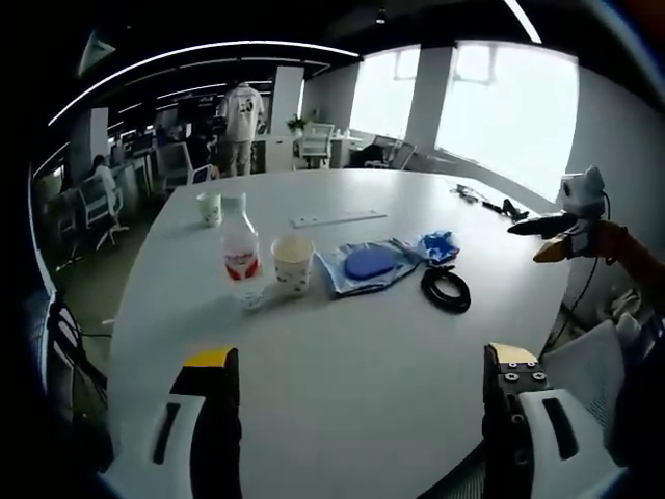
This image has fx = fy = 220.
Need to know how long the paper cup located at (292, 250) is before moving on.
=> 0.096 metres
